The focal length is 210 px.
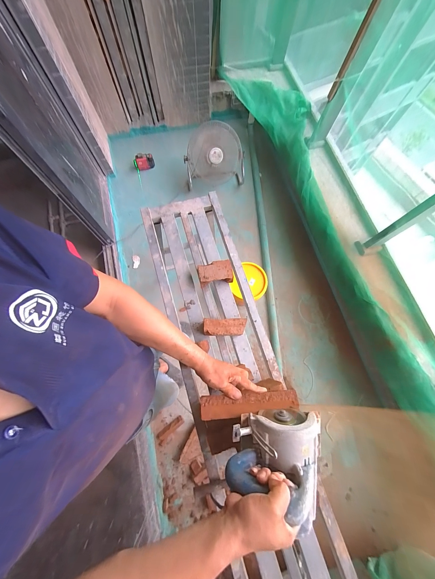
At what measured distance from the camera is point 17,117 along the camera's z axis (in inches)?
28.76

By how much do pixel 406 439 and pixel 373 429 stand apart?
0.475 ft

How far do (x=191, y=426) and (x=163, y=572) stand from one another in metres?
1.09

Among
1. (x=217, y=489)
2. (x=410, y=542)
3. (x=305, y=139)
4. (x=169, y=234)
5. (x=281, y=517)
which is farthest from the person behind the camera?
(x=305, y=139)

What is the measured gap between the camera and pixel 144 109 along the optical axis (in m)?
1.52

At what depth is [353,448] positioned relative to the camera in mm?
1276

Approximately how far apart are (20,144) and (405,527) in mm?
2387

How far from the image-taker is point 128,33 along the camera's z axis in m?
1.13

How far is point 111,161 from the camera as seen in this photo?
160.8cm

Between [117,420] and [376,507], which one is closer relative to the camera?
[117,420]

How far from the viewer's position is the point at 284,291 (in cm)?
159.5

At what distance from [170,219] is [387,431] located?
1.61m

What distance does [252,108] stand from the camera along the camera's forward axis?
68.10 inches

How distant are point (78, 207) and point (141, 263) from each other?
1.615ft

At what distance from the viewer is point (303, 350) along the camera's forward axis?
1386 millimetres

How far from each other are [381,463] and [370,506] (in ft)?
0.76

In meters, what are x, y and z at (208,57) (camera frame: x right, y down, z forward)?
(-0.058, -1.539, 1.410)

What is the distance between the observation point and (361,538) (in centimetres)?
112.9

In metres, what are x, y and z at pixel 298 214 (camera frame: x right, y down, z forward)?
(0.614, -0.568, 1.617)

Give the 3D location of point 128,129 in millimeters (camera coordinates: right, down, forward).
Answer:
(-695, -1242, 1655)

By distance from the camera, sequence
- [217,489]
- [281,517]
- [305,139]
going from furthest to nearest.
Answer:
[305,139] > [217,489] > [281,517]

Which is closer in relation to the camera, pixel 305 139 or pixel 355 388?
pixel 355 388

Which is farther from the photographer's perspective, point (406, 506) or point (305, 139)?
point (305, 139)
